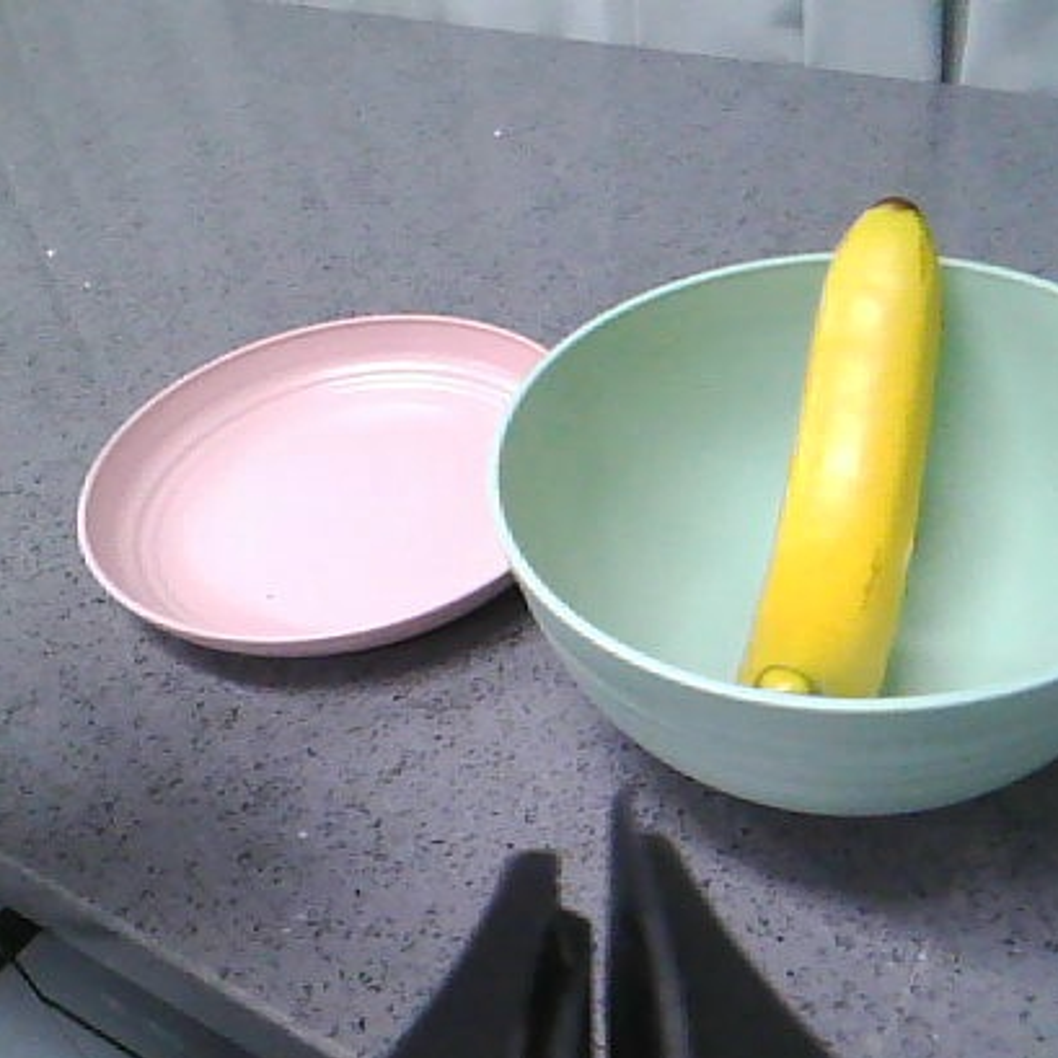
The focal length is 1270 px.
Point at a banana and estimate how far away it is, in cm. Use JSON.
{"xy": [826, 619], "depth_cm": 34.7}
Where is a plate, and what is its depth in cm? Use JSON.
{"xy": [293, 503], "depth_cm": 50.3}
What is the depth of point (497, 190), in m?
0.696
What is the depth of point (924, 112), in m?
0.708
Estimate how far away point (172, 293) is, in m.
0.648
